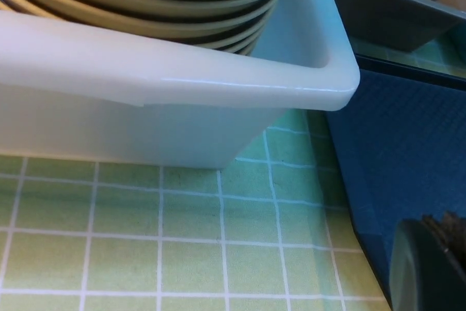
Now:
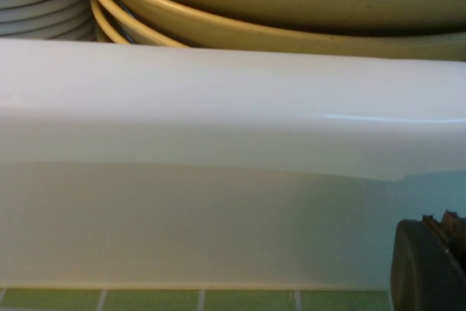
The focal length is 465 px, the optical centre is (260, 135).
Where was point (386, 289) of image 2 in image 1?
[160, 165]
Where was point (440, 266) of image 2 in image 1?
on the gripper
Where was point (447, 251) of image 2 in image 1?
on the gripper
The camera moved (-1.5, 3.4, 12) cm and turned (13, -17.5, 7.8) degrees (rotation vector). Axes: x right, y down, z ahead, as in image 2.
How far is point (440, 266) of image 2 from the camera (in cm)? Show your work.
Match in image 1: it moves with the camera, so can't triangulate
Depth by eye ≈ 9.3 cm
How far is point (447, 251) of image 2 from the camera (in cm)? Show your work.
Match in image 1: it moves with the camera, so can't triangulate
Depth by eye ≈ 9.8 cm
